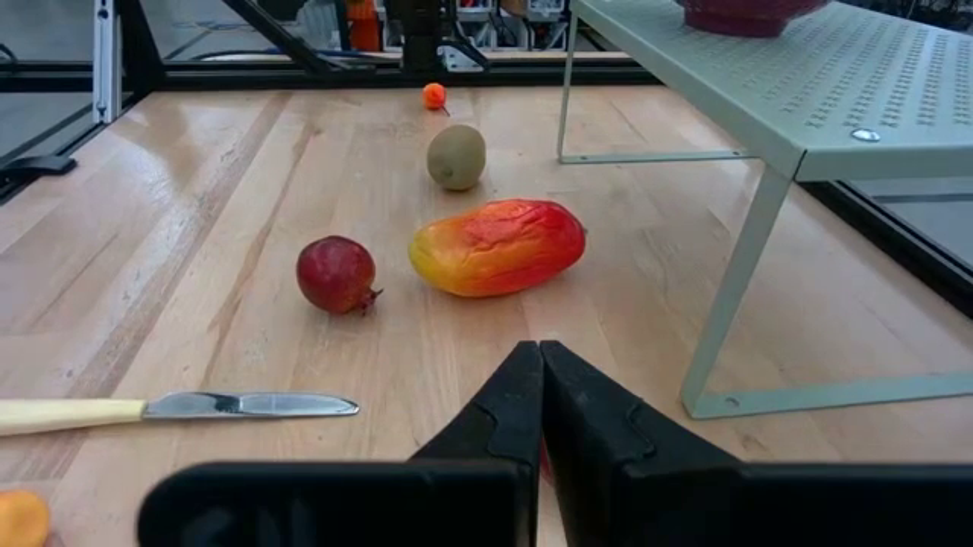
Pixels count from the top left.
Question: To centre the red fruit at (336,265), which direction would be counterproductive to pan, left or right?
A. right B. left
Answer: A

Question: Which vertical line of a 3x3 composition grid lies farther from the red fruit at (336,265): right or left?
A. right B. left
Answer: A

